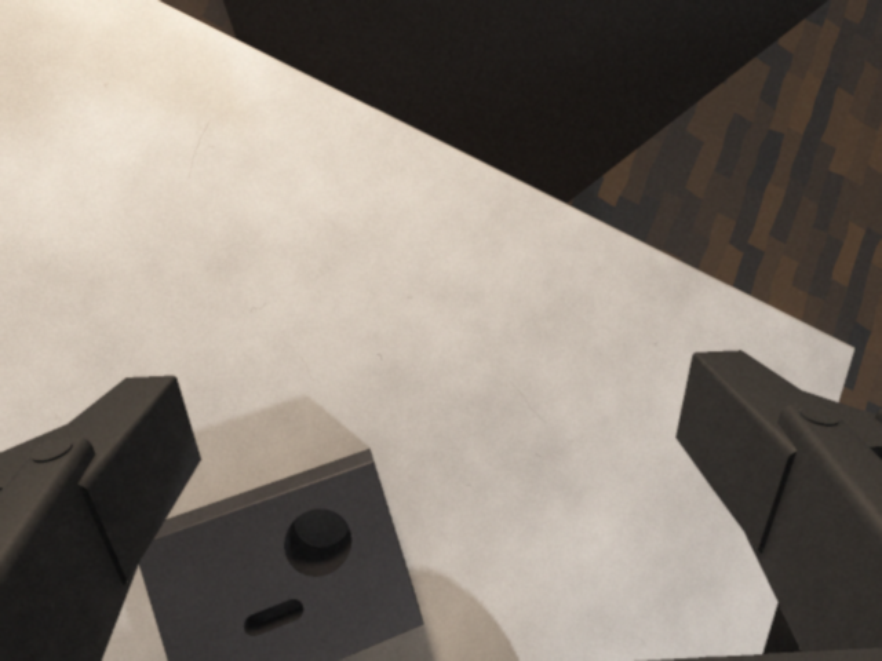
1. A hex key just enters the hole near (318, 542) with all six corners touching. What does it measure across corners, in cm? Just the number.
2
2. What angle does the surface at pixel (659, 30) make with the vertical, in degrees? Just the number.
0
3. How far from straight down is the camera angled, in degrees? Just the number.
11
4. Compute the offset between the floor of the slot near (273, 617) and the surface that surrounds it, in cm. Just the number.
1
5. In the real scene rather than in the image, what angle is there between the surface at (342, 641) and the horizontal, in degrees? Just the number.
0
